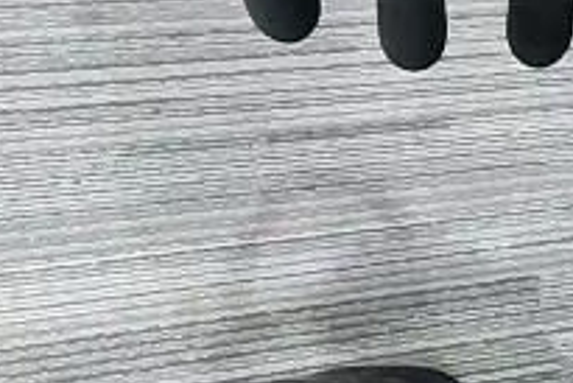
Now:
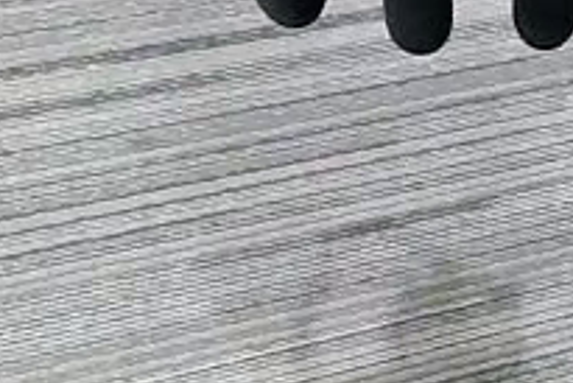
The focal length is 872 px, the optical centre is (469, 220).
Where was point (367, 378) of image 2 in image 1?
[301, 286]
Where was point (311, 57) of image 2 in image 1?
out of view
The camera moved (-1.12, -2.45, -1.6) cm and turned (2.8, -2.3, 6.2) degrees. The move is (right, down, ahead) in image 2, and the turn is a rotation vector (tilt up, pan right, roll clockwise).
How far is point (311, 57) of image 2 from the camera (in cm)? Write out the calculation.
In image 1: out of view, so can't triangulate
Depth by eye ≈ 60.9 cm
